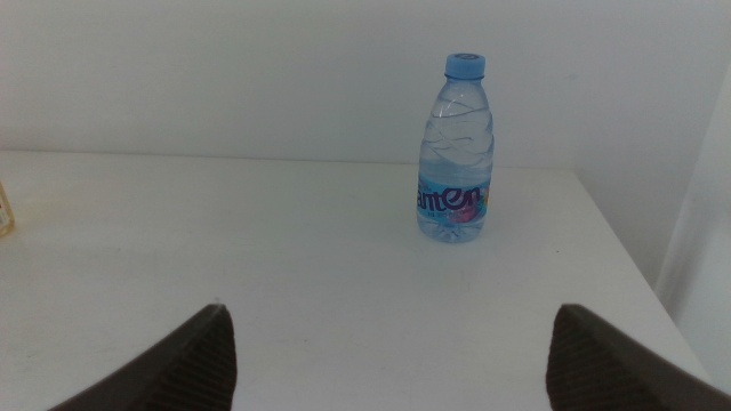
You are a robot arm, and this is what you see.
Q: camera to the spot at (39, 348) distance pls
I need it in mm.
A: The camera is 351mm from the spot at (39, 348).
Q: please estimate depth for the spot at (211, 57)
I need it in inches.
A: The spot at (211, 57) sits about 23.8in away.
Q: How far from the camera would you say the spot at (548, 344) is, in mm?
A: It's about 362mm away.
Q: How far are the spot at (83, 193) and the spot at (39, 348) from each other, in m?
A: Estimated: 0.237m.
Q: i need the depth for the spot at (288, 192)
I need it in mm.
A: Somewhere near 566mm.
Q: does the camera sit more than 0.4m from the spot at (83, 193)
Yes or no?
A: Yes
